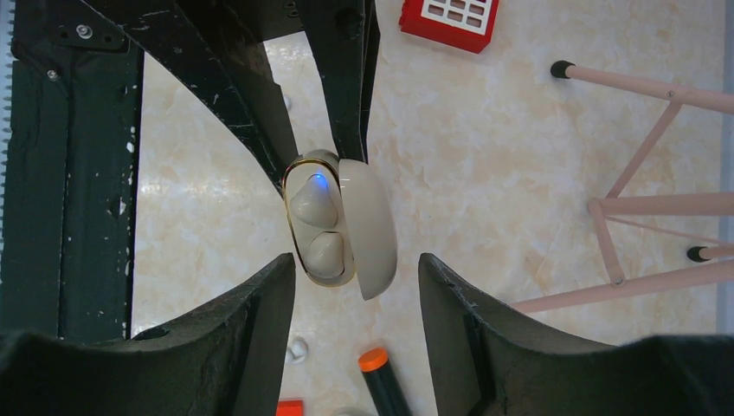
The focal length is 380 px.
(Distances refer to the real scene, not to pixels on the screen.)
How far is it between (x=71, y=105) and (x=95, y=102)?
22 millimetres

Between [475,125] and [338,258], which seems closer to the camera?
[338,258]

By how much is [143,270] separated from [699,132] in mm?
688

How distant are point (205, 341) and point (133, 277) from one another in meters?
0.387

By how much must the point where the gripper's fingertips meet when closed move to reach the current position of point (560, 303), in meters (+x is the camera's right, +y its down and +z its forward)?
(0.187, 0.067, 0.203)

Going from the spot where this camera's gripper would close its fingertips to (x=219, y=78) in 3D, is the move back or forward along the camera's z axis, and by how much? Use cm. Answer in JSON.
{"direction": "back", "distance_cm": 3.5}

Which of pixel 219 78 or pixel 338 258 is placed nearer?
pixel 219 78

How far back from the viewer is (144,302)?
38.8cm

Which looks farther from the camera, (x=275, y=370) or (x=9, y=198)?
(x=9, y=198)

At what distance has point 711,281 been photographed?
0.828ft

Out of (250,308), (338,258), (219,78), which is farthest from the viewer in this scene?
(338,258)

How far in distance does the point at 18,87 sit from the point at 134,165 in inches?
5.10

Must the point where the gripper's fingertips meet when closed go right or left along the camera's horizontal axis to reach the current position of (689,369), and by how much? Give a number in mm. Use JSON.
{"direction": "right", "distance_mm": 32}

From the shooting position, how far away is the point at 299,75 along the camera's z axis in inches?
16.15

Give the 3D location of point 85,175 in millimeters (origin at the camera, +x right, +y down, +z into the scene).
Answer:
(-288, -36, 378)

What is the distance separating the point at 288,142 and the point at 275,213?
257 millimetres

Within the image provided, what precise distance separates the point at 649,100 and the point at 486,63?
220mm

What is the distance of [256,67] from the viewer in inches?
5.68

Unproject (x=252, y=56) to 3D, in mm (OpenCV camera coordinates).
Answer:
(-44, -59, 142)

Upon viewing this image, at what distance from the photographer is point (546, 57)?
449 millimetres

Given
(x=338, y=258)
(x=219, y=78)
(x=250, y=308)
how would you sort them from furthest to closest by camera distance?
1. (x=338, y=258)
2. (x=219, y=78)
3. (x=250, y=308)

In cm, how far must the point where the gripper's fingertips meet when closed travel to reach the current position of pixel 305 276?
27.3

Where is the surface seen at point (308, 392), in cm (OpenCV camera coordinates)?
(-6.5, 19.9, 40.9)

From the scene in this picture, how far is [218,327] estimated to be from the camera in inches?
3.02

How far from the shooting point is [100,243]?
381mm

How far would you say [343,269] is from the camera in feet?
0.464

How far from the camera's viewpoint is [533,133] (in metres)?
0.446
